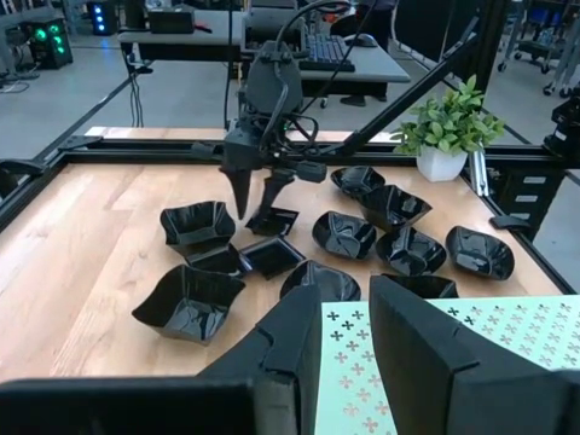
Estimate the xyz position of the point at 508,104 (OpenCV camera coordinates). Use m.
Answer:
(2.300, -1.190, 4.026)

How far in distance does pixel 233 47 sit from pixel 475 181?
2.221 ft

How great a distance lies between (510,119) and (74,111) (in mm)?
4041

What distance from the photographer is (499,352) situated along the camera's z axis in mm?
62

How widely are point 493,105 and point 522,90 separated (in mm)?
903

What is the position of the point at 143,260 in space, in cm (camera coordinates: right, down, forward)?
(-18.6, 5.5, 50.1)

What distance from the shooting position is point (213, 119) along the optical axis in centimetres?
320.0

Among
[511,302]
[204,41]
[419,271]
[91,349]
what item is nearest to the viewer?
[511,302]

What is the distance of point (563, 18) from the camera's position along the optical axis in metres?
4.898

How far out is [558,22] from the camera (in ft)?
16.448

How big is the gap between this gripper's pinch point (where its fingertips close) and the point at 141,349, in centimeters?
34.0

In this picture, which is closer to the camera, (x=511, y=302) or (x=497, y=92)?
(x=511, y=302)

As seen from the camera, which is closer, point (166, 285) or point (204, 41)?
point (166, 285)

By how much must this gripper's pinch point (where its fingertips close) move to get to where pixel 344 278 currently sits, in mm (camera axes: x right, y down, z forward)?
(48, 49, 331)

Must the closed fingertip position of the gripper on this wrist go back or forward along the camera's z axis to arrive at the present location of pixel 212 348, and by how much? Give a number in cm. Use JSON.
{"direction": "forward", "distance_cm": 28.2}

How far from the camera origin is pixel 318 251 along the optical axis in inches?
20.65

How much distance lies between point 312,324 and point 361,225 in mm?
471

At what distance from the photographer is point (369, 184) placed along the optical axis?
25.43 inches

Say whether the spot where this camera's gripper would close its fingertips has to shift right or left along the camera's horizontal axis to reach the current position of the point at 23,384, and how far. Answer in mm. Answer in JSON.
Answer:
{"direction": "left", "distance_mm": 39}

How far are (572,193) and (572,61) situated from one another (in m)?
2.860

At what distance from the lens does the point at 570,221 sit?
7.446ft

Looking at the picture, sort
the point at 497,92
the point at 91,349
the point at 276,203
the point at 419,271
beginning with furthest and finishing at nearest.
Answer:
1. the point at 497,92
2. the point at 276,203
3. the point at 419,271
4. the point at 91,349

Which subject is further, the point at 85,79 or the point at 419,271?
the point at 85,79

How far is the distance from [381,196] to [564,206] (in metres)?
2.446

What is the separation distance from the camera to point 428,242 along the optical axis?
50.6 cm

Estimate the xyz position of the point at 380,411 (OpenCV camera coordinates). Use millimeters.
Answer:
(46, 98, 195)

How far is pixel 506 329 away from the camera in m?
0.242
